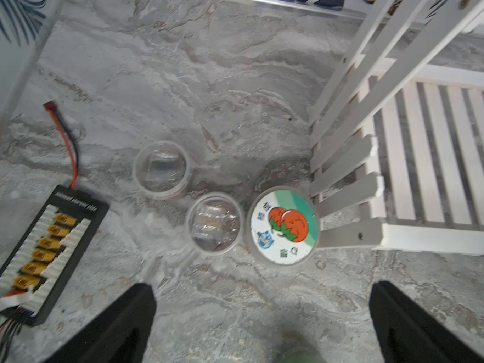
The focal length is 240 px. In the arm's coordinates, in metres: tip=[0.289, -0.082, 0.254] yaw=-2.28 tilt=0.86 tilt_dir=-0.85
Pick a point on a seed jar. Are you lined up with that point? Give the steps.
Seed jar: at (282, 228)
Where the gripper would land, going straight down: (235, 275)
Offset right in the image: about 0.046 m
Offset up in the image: about 0.046 m
Image right, in the arm's axes = (cos(yaw), sin(yaw)) = (cos(-2.28), sin(-2.28)) = (-0.651, -0.759)
Image up, in the arm's axes = (-sin(yaw), cos(yaw)) = (0.759, -0.651)
Move = offset right * image right + offset up * image up = 0.046 * (-0.651, -0.759) + 0.046 * (0.759, -0.651) = (0.005, -0.065) m
Goal = tip + move = (0.289, -0.082) + (0.005, -0.065) = (0.294, -0.147) m
Length of the move = sqrt(0.005^2 + (-0.065)^2) = 0.065 m
Lined up (within 0.02 m)? 0.065 >= 0.02, so no
